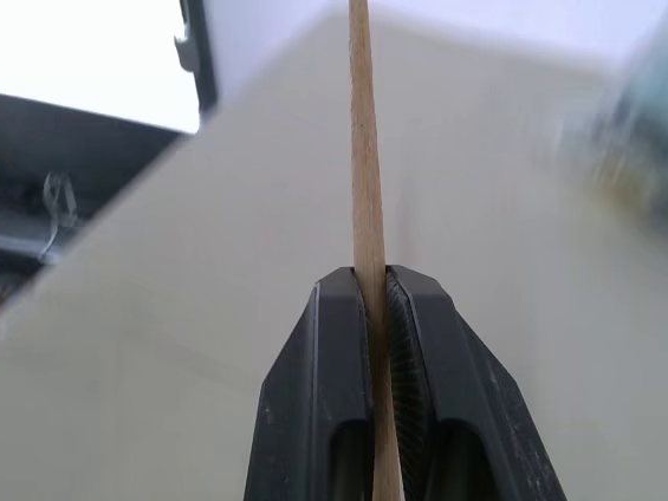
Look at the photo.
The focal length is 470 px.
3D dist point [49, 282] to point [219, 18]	77 cm
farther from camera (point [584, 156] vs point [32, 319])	Point [584, 156]
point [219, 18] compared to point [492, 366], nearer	Point [492, 366]
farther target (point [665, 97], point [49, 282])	Point [665, 97]
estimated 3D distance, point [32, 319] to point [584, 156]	32 cm
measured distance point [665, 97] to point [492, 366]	29 cm
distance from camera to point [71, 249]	24 cm
